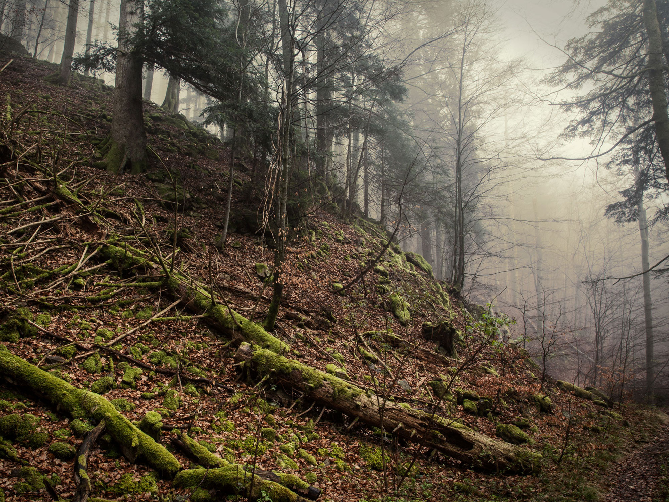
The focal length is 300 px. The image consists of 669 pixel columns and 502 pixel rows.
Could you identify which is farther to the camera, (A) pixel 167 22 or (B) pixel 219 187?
(B) pixel 219 187

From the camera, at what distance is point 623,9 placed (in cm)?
970

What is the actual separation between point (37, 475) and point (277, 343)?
10.7 feet

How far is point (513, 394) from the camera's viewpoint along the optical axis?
22.8ft

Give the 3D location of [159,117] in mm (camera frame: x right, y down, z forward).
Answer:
(-7718, -5901, 13422)

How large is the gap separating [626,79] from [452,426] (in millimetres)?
12097

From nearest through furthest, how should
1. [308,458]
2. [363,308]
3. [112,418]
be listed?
[112,418], [308,458], [363,308]

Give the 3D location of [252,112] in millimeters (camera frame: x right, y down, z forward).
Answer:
(-2191, -3667, 8078)

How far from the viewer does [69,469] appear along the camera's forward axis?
262 cm

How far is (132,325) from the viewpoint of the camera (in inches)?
191

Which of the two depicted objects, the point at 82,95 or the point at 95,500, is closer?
the point at 95,500

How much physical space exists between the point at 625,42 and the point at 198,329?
14.3m

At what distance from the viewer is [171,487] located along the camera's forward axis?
9.24ft

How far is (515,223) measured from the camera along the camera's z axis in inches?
1671

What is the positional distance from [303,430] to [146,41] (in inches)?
390

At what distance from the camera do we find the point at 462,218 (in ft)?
41.8

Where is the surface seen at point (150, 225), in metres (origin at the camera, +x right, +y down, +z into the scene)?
(-4.42, -0.60, 7.28)

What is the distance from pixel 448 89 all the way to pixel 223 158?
1651 cm

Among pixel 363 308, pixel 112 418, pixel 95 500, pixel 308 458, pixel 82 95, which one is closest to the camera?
pixel 95 500

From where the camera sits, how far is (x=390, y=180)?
55.8 feet

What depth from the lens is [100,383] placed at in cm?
363

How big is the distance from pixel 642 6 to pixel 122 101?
1573cm

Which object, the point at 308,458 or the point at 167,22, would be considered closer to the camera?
the point at 308,458
